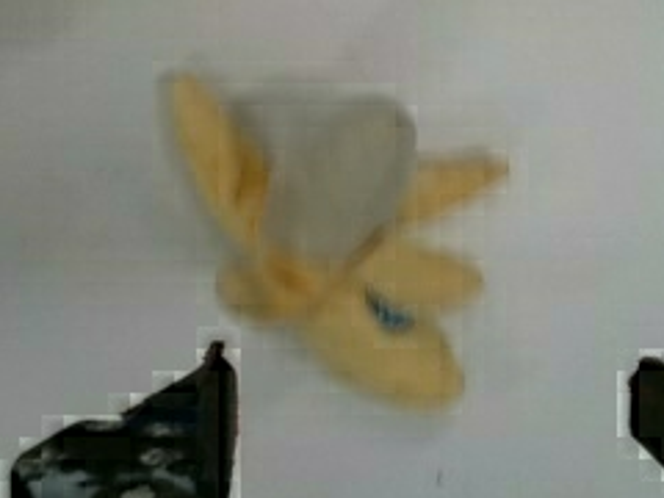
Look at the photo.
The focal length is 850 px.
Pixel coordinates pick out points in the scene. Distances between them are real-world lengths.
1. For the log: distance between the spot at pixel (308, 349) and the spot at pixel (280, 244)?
0.040 m
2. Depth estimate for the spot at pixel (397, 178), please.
0.292 m
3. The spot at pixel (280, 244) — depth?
0.294 m
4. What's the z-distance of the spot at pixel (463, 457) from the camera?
0.295 m
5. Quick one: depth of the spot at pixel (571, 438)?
0.295 m
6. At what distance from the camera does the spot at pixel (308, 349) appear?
0.304 m
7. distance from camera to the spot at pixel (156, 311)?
0.295 m
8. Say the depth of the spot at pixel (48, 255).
0.296 m
